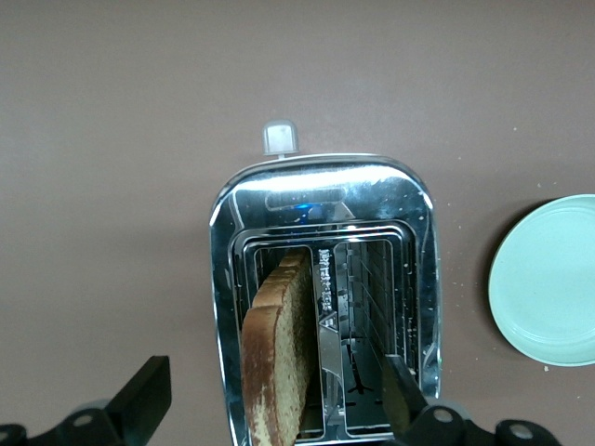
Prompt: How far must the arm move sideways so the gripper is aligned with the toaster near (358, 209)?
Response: 4.7 cm to the right.

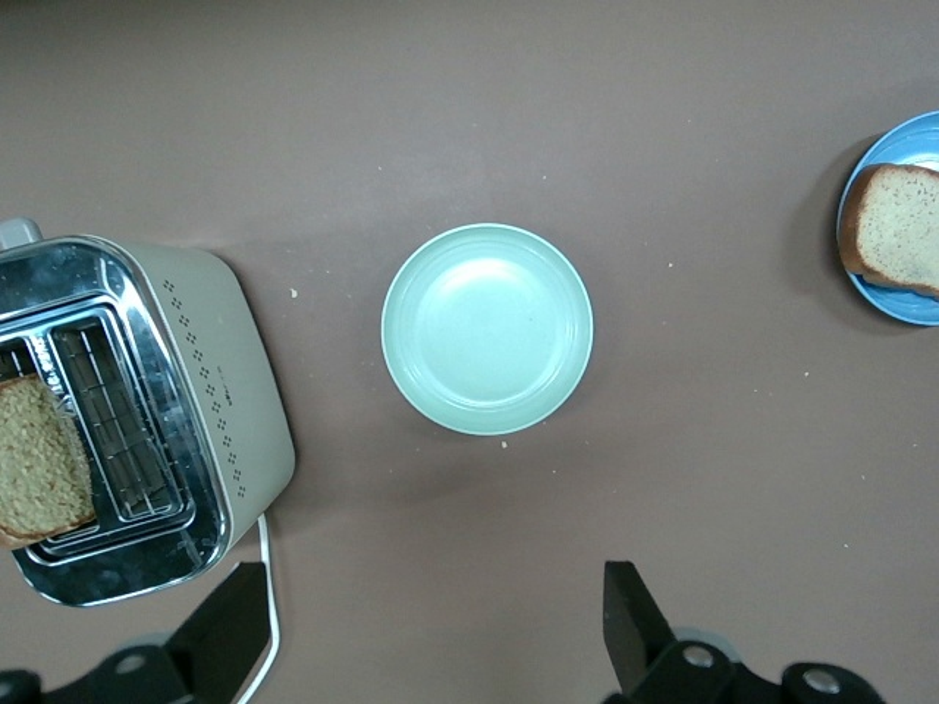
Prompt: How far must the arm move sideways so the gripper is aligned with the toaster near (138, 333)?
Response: 21.0 cm to the left.

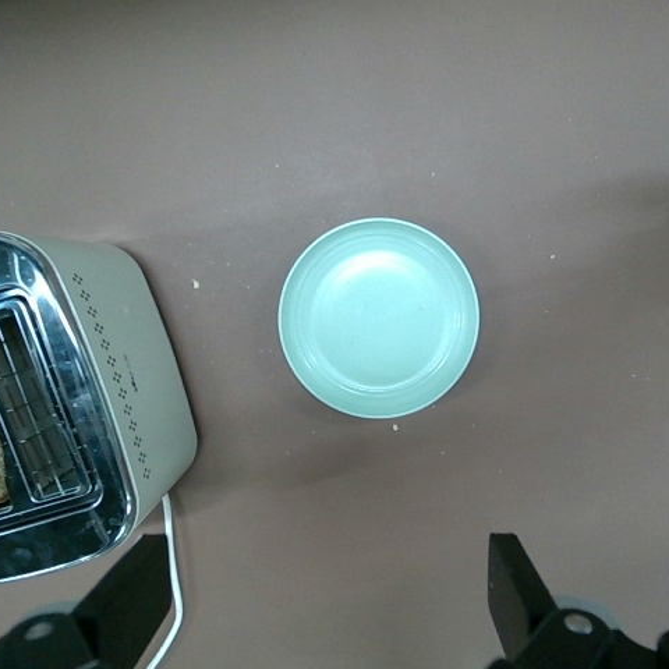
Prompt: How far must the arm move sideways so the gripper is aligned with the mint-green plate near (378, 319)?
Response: 2.3 cm to the right.

